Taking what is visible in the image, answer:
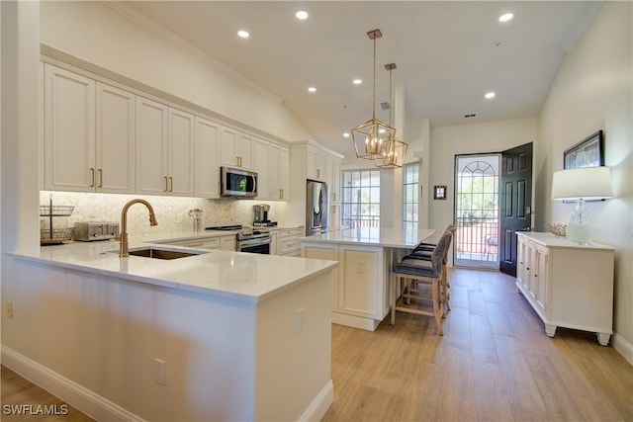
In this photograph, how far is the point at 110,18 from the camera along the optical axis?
306cm

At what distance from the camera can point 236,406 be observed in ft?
4.00

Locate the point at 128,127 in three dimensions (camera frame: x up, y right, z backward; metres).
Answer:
(0.86, -1.95, -3.06)

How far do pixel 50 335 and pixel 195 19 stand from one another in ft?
11.2

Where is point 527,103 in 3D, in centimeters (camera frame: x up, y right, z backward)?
(189, 370, -517)

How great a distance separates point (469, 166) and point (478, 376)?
5.06m

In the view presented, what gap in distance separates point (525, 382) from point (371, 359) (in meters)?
1.07

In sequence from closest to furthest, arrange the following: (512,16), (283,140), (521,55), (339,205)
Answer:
(512,16), (521,55), (283,140), (339,205)

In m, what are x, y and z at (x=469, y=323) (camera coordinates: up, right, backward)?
(-1.20, 1.63, -3.15)

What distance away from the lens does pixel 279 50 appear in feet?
13.4

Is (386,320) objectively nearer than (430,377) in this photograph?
No

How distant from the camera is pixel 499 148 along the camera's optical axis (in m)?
5.88

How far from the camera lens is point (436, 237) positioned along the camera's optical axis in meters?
6.31

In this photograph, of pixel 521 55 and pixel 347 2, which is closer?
pixel 347 2

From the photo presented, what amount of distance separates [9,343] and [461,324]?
12.9 ft

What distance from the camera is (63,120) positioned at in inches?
101

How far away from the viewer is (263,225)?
5.02 metres

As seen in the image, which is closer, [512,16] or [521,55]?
[512,16]

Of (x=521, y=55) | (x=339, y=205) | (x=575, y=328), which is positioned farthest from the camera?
(x=339, y=205)

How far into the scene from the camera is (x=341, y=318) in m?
3.10

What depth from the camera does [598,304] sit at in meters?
2.66

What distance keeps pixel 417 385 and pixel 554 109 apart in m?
4.71

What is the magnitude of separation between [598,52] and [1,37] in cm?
529
